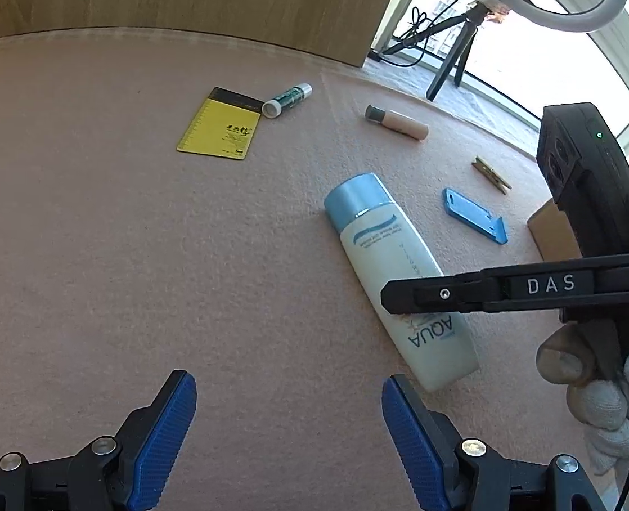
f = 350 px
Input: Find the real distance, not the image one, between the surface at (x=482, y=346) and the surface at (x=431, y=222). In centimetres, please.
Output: 11.3 centimetres.
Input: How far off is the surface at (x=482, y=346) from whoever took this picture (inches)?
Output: 9.2 inches.
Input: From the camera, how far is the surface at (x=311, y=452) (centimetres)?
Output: 15.2 centimetres.
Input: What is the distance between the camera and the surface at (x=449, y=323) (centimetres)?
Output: 18.4 centimetres.
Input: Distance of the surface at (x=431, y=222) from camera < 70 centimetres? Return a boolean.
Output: True
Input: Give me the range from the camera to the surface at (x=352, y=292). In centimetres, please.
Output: 21.6 centimetres.
